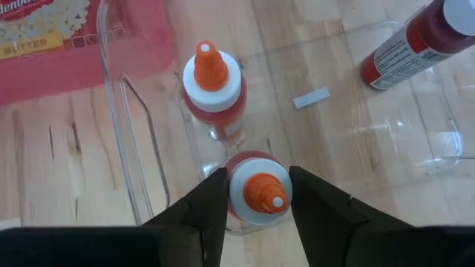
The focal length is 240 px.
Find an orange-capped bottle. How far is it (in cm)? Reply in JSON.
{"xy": [256, 194], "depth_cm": 9.1}
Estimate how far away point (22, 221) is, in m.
0.193
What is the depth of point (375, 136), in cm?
21.0
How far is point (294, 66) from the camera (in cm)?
21.9
